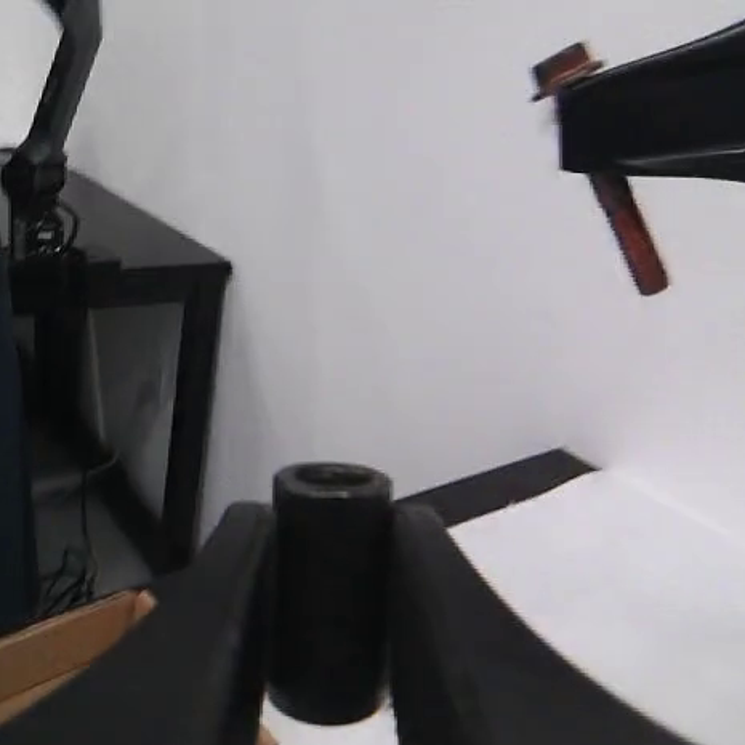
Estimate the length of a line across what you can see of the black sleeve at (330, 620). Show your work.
Physical size ≈ 3.6 cm
Opposite edges: (328, 725), (334, 464)
Apparent size = √((334 - 328)² + (725 - 464)²) = 261 px
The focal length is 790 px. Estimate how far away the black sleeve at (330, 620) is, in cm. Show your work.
Distance = focal length × physical size / apparent size = 790 × 3.6 / 261 = 10.9 cm
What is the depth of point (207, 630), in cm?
8.0
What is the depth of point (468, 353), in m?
1.010
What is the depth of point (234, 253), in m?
1.432
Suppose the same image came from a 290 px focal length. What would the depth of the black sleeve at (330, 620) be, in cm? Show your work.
Distance = focal length × physical size / apparent size = 290 × 3.6 / 261 = 4.0 cm
